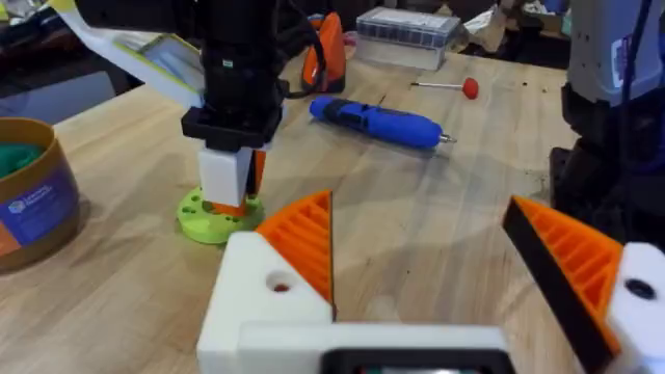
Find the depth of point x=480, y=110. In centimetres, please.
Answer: 65.9 centimetres
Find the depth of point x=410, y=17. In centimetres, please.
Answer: 81.5 centimetres
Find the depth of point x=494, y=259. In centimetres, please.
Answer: 38.4 centimetres
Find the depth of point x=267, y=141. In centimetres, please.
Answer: 29.4 centimetres
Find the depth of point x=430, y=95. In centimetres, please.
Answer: 70.6 centimetres
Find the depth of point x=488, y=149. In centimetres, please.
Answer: 55.7 centimetres
